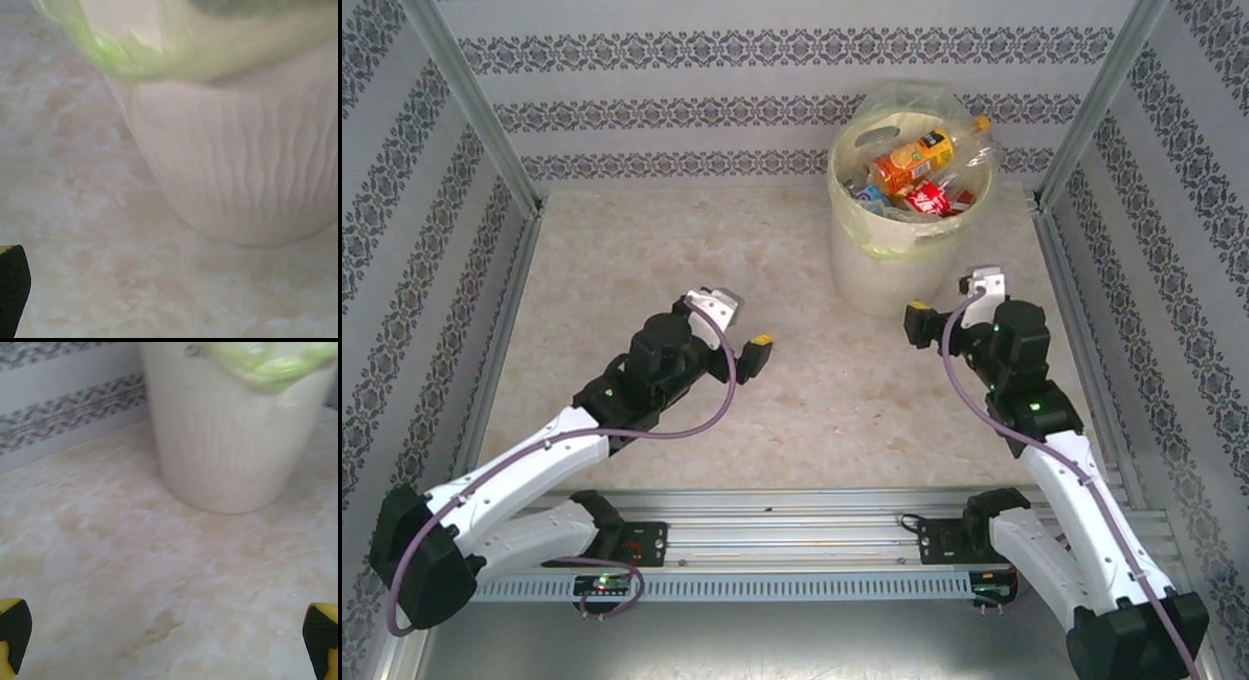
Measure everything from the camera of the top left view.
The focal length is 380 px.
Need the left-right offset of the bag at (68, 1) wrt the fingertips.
For the bag at (68, 1): 2.8 inches to the left.
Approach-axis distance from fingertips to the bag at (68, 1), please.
About 5.0 inches.
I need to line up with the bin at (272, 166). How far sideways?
Roughly 1.4 inches to the right.
